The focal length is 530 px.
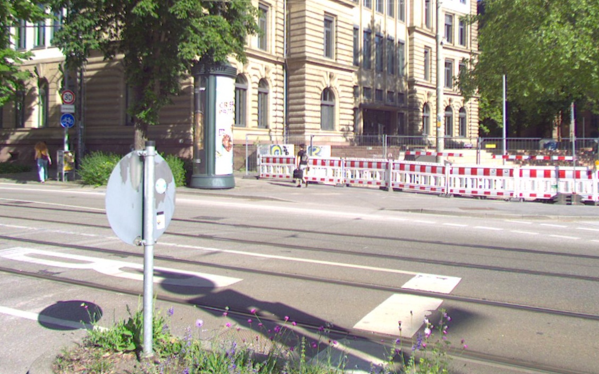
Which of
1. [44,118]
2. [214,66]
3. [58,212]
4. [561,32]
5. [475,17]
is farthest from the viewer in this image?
[44,118]

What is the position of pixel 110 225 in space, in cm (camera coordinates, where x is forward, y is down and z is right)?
(1033, 70, -366)

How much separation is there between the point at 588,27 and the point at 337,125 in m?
16.0

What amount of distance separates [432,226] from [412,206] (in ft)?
13.0

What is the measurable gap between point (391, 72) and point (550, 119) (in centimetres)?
3605

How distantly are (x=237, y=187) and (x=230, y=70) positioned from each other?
4307 millimetres

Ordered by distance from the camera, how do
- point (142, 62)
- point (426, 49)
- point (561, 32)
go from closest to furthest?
point (142, 62), point (561, 32), point (426, 49)

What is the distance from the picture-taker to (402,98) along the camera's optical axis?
44.5 meters

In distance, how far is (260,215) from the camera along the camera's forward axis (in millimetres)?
12149

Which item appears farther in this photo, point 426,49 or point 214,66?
point 426,49

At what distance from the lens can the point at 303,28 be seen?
108ft

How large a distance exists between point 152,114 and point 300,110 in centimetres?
1458

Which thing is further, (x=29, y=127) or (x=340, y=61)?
(x=340, y=61)

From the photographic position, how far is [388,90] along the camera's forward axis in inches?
1670

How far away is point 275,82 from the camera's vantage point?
109 ft

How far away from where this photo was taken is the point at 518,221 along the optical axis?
11.7 meters

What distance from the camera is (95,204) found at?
1418cm

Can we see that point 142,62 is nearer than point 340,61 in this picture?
Yes

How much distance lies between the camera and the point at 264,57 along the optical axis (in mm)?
31569

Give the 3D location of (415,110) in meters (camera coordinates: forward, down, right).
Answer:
(41.57, -5.85, 9.12)

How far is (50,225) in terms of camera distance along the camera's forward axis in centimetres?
1022

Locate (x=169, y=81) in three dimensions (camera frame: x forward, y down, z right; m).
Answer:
(19.98, -3.93, -4.98)

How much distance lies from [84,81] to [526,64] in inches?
930
